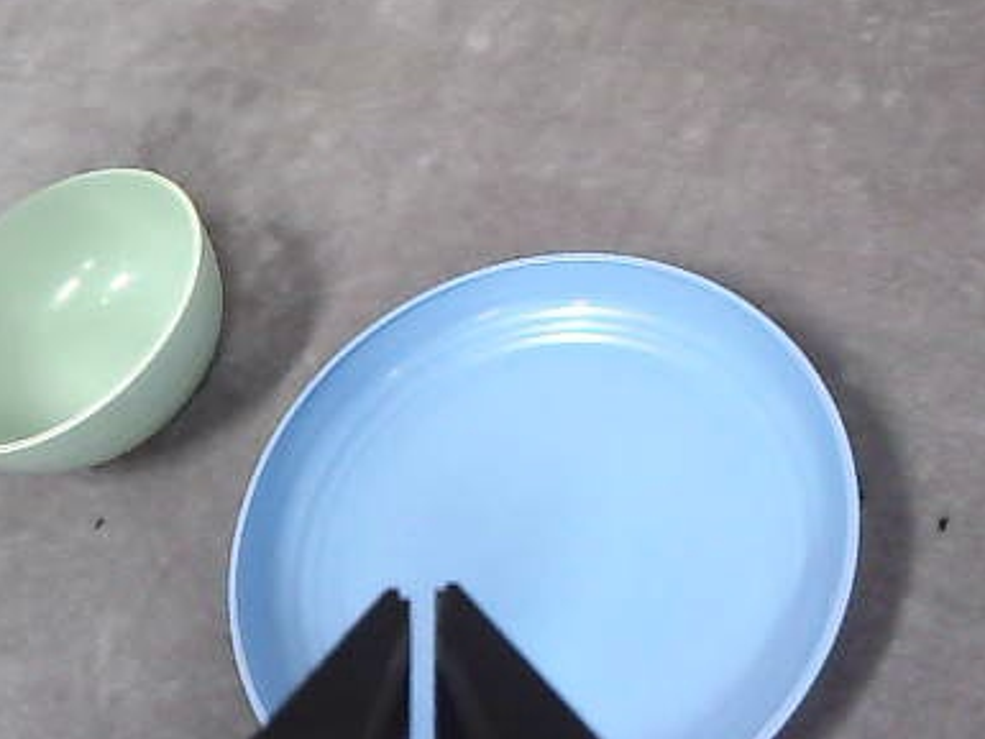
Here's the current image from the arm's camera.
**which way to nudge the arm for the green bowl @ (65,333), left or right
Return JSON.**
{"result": "left"}

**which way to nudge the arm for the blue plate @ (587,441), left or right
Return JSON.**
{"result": "right"}

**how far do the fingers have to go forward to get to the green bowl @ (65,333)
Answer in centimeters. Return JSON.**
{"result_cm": 38.8}

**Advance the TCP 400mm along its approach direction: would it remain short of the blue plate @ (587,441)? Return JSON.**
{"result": false}

